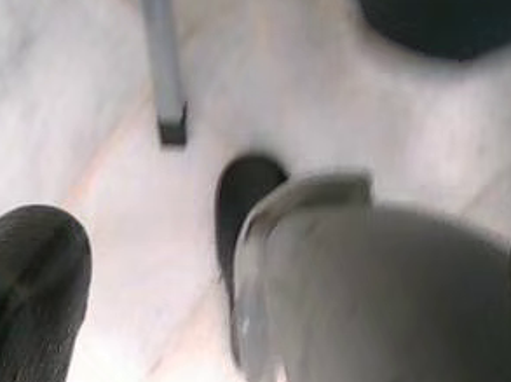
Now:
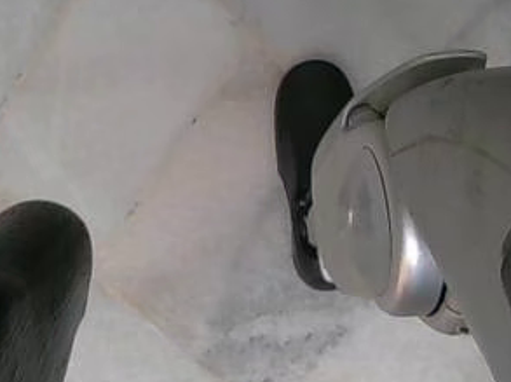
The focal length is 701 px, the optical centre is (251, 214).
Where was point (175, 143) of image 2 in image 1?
[199, 301]
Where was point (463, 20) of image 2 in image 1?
[479, 184]
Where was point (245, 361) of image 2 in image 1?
out of view
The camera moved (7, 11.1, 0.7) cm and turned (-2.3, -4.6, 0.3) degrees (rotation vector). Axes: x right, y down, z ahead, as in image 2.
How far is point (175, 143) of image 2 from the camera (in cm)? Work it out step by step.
Match in image 1: (199, 301)
Lens distortion: small
Without the rotation = (199, 301) rotated by (2.3, 4.6, -0.3) degrees = (256, 272)
Parallax in y = 272 - 143 = 129 px
Pixels from centre = 272 - 214 = 58 px
Depth = (focal length × move down - pixels from centre × move ahead) / parallax = (701 × 11.1 - 58 × 0.7) / 129 = (7781.1 - 40.6) / 129 = 7740.5 / 129 = 60.0 cm
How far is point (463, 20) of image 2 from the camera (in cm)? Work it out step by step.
Match in image 1: (479, 184)
Lens distortion: small
Without the rotation = (479, 184) rotated by (2.3, 4.6, -0.3) degrees = (544, 153)
Parallax in y = 153 - 20 = 133 px
Pixels from centre = 153 - 214 = -61 px
Depth = (focal length × move down - pixels from centre × move ahead) / parallax = (701 × 11.1 - (-61) × 0.7) / 133 = (7781.1 - (-42.7)) / 133 = 7823.8 / 133 = 58.8 cm
